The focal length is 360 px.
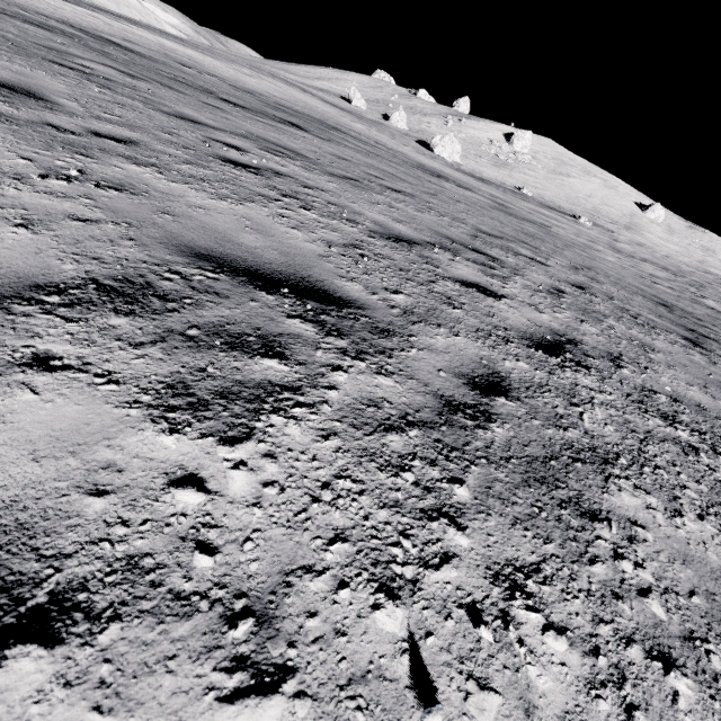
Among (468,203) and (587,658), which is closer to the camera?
(587,658)

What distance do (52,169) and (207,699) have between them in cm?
315

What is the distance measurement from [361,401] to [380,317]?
94 cm

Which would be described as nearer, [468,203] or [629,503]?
[629,503]

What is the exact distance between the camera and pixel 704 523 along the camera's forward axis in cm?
179

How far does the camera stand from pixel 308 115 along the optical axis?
15.9m

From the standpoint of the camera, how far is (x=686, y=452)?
2395 millimetres

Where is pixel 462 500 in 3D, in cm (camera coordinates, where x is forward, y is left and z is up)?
(134, -38, -52)

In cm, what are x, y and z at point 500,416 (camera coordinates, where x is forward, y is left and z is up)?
(192, -75, -30)

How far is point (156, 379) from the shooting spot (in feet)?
4.37

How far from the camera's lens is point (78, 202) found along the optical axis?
7.17 ft

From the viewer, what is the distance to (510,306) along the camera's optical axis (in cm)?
376

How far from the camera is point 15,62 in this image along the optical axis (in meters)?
4.60

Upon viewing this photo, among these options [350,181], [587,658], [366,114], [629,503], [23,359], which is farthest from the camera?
[366,114]

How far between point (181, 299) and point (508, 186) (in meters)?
45.7

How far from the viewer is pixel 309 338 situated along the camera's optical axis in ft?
6.13

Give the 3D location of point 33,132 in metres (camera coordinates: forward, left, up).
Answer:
(2.86, 2.60, 1.81)

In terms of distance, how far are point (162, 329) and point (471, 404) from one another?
1.53 meters

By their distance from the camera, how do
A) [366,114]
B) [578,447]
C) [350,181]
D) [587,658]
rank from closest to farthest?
[587,658]
[578,447]
[350,181]
[366,114]

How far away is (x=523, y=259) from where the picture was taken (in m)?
6.60

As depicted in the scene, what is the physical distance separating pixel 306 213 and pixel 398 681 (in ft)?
12.4

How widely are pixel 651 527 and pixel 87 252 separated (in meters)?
2.97

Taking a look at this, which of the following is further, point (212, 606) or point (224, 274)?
point (224, 274)
